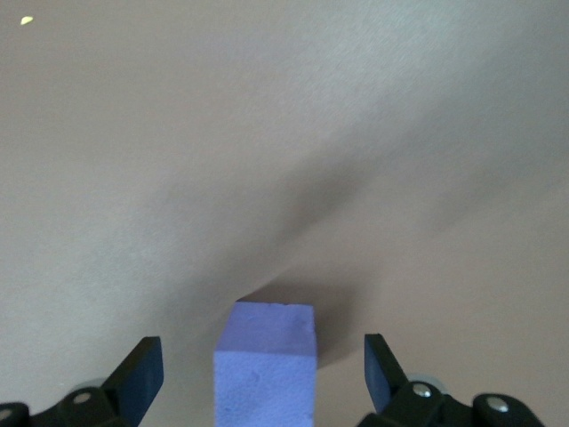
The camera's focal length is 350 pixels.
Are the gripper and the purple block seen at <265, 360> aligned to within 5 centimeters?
Yes
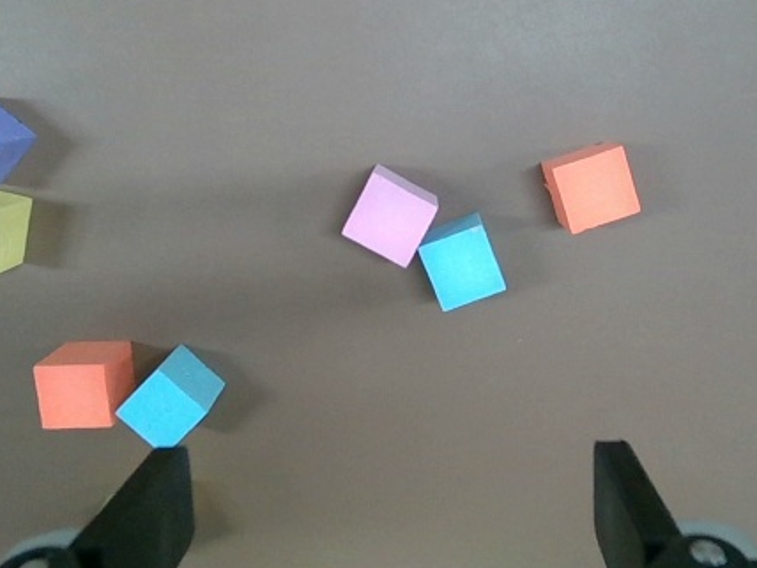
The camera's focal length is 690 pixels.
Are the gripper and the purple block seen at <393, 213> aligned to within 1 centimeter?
No
